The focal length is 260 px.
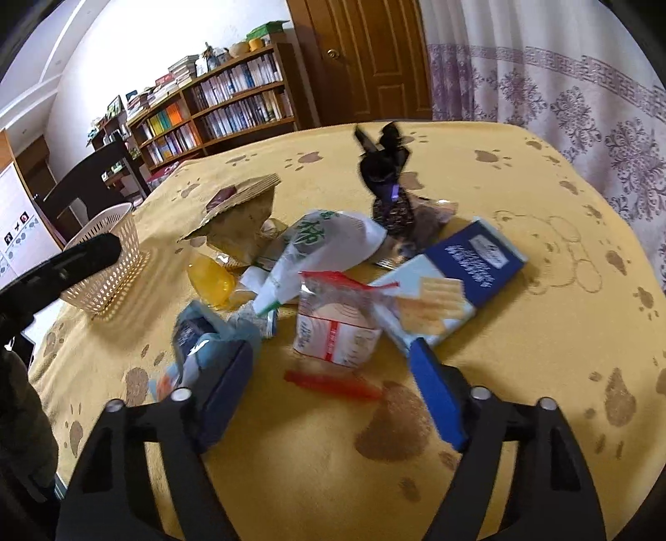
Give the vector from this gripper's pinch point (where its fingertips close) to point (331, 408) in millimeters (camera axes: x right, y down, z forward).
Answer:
(-1, 38, 0)

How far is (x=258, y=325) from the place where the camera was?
6.19 inches

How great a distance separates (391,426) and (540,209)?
24.7 cm

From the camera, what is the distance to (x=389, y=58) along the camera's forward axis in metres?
1.12

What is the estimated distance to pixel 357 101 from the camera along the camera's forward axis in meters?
1.40

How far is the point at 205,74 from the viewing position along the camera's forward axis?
3.828 ft

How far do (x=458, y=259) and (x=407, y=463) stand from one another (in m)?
0.13

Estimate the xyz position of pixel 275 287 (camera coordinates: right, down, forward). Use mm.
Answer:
(-33, 8, 151)

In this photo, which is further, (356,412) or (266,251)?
(266,251)

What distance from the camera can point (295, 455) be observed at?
0.371ft

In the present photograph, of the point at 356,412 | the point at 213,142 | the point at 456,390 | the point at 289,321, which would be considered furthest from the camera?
the point at 213,142

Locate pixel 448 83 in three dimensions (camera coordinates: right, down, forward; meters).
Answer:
(0.580, -0.945, 0.903)

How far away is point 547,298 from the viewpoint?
13.5 centimetres

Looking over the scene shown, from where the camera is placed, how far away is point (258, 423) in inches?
5.09

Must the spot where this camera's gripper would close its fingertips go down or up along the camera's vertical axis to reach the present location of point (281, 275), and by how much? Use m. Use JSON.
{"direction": "up", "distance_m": 0.036}

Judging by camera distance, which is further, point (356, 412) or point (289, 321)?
point (289, 321)

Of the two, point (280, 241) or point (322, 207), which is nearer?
point (280, 241)

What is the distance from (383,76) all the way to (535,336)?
5.561ft

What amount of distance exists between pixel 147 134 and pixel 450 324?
2666 mm

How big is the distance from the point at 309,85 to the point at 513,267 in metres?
1.75

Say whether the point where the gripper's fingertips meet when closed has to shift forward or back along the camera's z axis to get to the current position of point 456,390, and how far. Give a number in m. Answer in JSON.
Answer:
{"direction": "back", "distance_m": 0.055}

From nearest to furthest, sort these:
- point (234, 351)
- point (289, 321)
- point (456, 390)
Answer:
point (456, 390) < point (234, 351) < point (289, 321)

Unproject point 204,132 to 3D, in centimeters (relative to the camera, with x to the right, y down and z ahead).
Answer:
(-96.8, -108.0, 156.1)

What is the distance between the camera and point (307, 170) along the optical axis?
0.33m

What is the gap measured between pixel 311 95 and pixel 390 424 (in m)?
1.81

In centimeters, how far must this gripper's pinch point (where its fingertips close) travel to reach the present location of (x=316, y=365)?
2.7

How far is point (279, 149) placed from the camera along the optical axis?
16.41 inches
